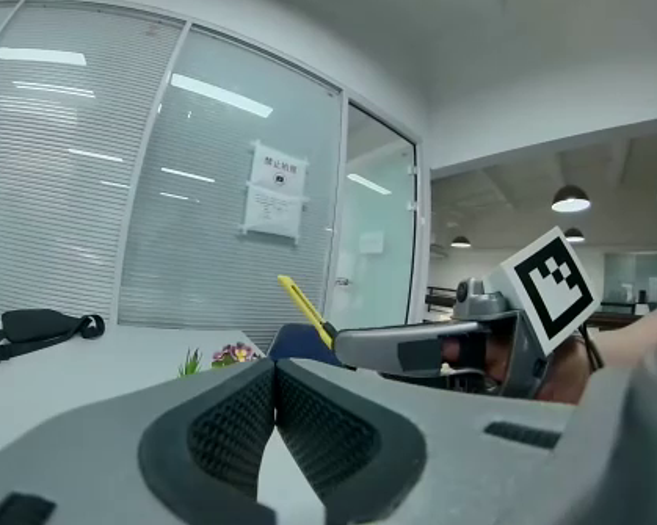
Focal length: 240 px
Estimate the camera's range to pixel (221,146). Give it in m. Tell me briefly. 0.97 metres, roughly.
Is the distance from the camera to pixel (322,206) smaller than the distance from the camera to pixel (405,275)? yes
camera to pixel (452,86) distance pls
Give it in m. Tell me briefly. Maybe 1.95 metres.
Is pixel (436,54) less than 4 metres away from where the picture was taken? yes
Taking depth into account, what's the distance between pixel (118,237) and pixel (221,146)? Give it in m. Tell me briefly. 0.64 metres
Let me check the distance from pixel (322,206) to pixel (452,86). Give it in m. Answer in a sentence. My estimate is 1.98 metres.
